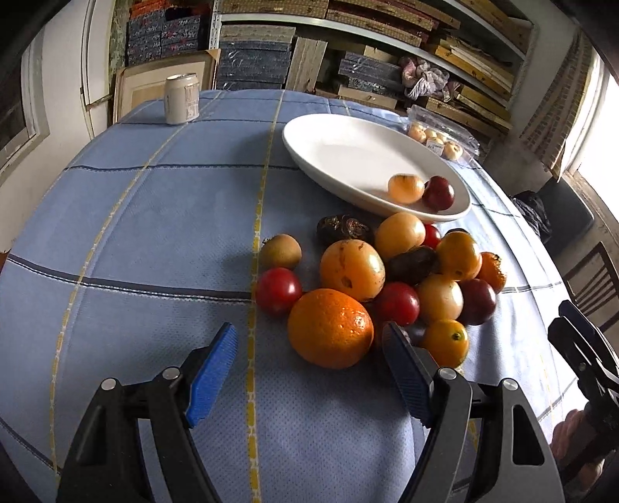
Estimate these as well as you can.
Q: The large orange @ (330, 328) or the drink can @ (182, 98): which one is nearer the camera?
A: the large orange
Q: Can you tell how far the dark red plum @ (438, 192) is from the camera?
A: about 0.229 m
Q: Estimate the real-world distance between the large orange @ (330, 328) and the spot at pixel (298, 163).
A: about 0.169 m
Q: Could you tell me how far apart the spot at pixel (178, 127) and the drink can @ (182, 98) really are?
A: about 0.051 m
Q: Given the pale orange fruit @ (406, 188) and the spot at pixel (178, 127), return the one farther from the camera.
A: the spot at pixel (178, 127)
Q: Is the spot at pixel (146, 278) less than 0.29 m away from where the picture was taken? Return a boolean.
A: true
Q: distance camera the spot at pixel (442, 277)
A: about 0.163 m
